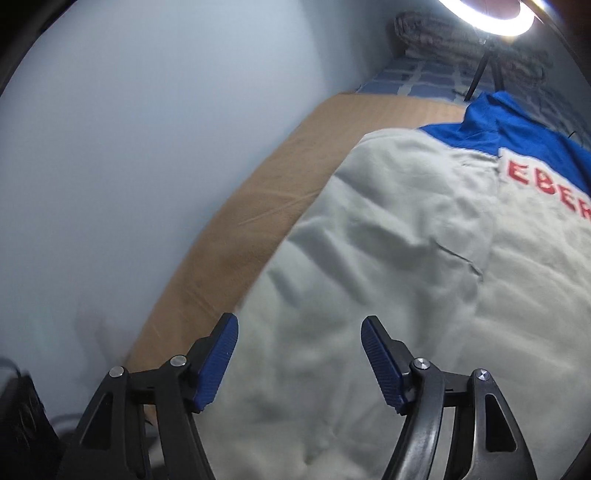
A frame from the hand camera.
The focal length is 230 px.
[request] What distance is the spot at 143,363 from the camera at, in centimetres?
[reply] The depth is 27.3 centimetres.
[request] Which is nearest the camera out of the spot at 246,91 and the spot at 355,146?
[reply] The spot at 355,146 is in front.
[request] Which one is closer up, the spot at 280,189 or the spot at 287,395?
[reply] The spot at 287,395 is in front.
